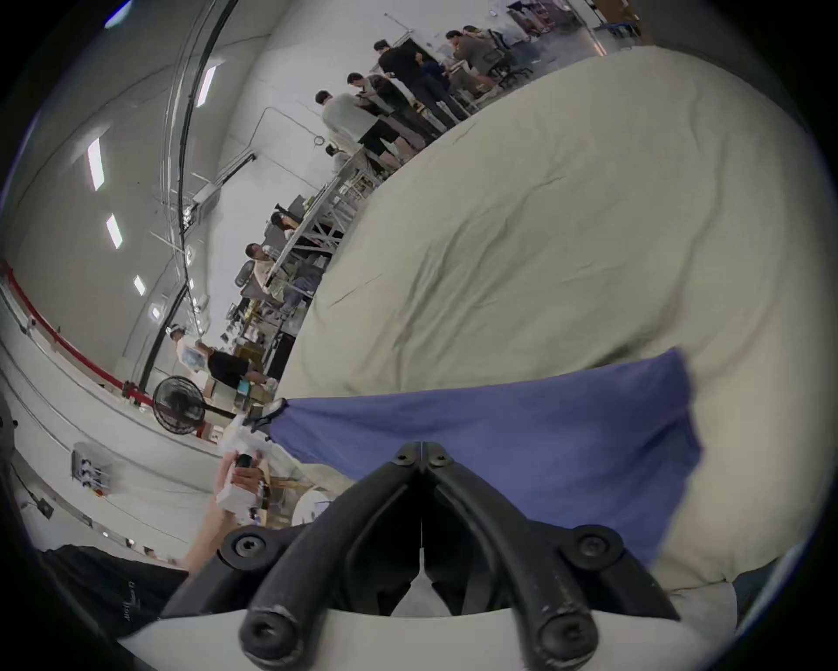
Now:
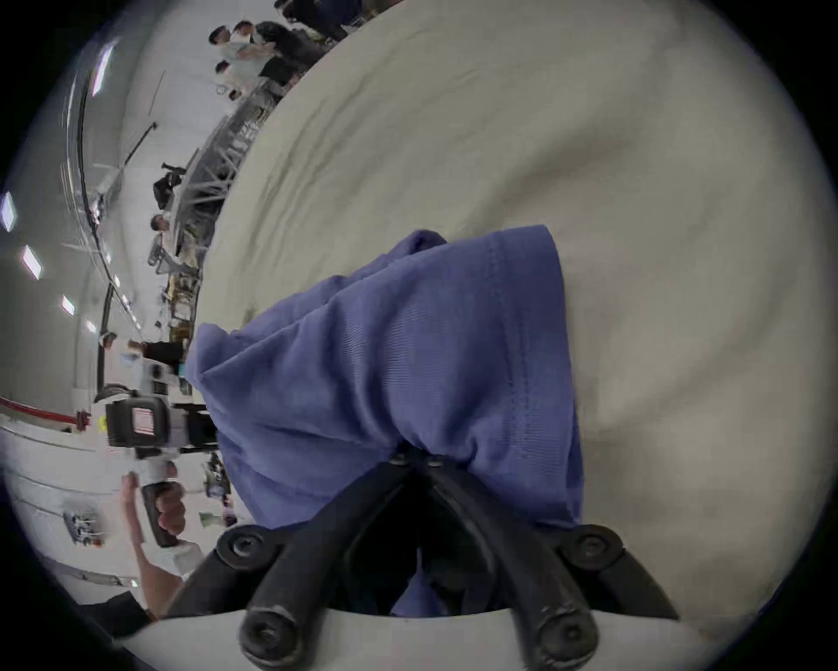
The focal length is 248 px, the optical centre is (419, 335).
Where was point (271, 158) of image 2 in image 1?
[413, 249]
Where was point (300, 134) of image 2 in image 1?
[451, 244]
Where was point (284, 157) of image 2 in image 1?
[436, 259]
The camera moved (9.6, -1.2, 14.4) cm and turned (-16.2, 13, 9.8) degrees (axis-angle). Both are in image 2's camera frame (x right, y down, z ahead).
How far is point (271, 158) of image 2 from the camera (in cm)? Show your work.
In image 1: (413, 249)
Lens distortion: too large to triangulate
Depth ≈ 33.4 cm
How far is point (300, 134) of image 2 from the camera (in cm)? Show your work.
In image 1: (451, 244)
Lens distortion: too large to triangulate
Depth ≈ 25.9 cm
